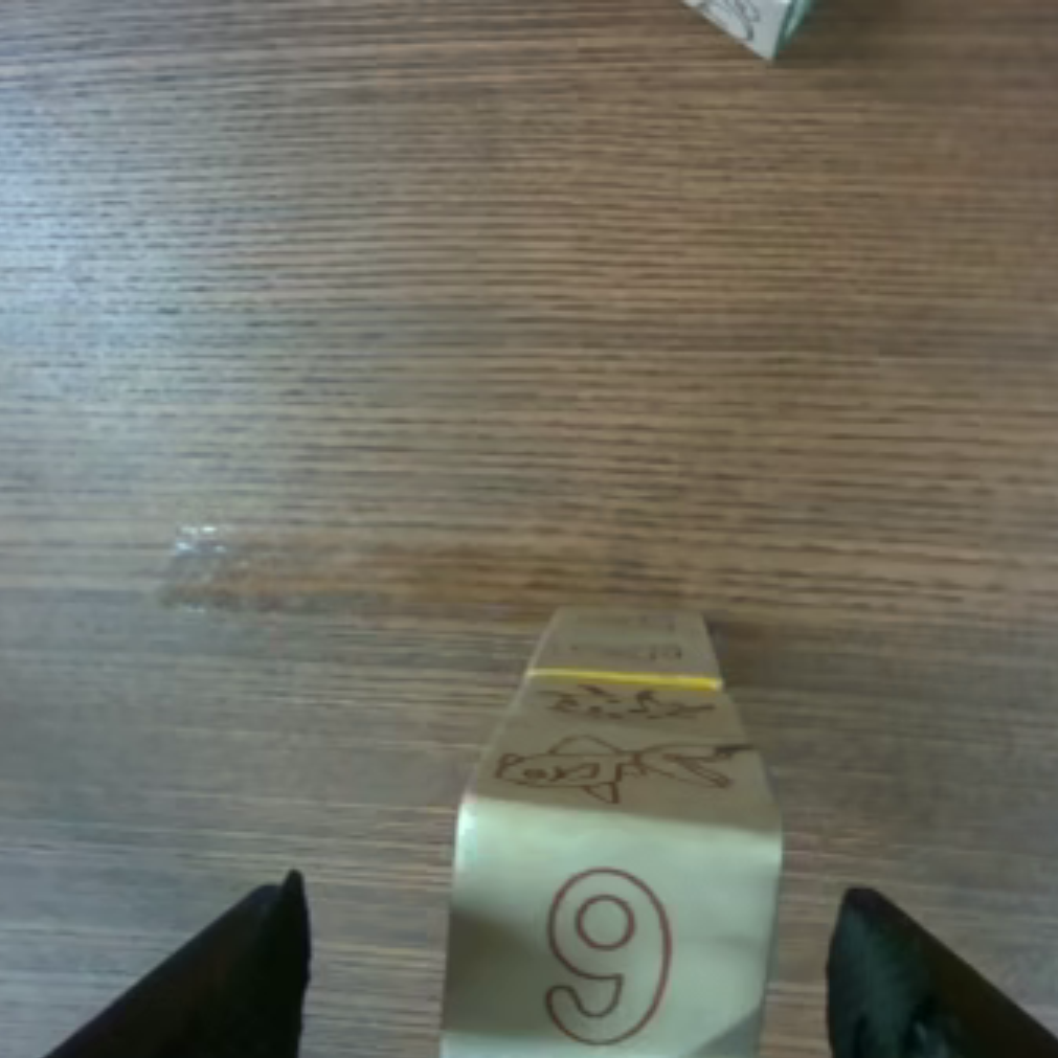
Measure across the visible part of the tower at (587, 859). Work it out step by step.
Physical size ≈ 3.0 cm
Opposite edges: (452, 850), (781, 873)
Size in the image = √((781 − 452)² + (873 − 850)²) = 330 px
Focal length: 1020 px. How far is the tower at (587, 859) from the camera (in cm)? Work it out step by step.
Depth = focal length × physical size / size in the image = 1020 × 3.0 / 330 = 9.3 cm
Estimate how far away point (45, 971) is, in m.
0.235
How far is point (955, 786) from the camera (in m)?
0.211
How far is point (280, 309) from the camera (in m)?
0.209
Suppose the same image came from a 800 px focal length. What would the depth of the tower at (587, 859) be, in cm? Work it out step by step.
Depth = focal length × physical size / size in the image = 800 × 3.0 / 330 = 7.3 cm
